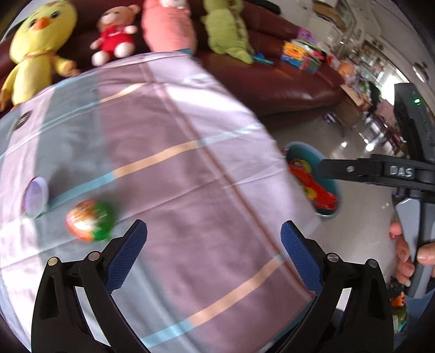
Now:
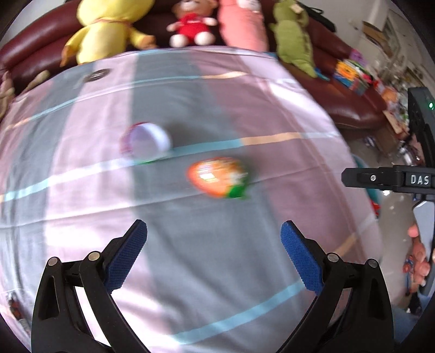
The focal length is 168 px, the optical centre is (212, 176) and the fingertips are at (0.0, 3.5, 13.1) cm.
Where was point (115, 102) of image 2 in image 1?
[27, 153]
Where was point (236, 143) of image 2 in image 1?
[109, 177]
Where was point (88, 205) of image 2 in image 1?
[17, 254]
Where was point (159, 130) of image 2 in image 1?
[43, 183]
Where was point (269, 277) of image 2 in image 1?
[145, 316]
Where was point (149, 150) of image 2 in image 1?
[37, 205]
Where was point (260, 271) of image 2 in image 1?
[133, 310]
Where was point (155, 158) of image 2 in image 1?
[39, 213]
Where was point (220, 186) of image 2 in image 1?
[83, 232]
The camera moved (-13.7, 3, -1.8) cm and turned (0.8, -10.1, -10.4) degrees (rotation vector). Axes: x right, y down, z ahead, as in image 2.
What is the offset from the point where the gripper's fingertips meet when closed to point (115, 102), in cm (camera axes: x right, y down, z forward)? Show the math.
Same point in image 1: (27, 153)
Lens distortion: too large to triangulate
Estimated depth ~ 24.4 cm
Right of the camera ~ -17.6 cm
Down from the camera ~ -13.4 cm
From the fingertips = (right, down, depth) - fingertips = (-17.6, -13.4, 24.4) - (0.0, 3.5, 13.1) = (-17.6, -16.9, 11.3) cm
Would closing now pinch that exact spot? no
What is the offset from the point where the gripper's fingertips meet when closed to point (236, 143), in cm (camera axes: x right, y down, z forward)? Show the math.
Same point in image 1: (109, 177)
Lens distortion: too large to triangulate
Estimated depth ~ 23.6 cm
Right of the camera ~ 3.4 cm
Down from the camera ~ -4.8 cm
From the fingertips = (right, down, depth) - fingertips = (3.4, -4.8, 23.6) - (0.0, 3.5, 13.1) = (3.4, -8.3, 10.5) cm
Would closing now pinch that exact spot? no
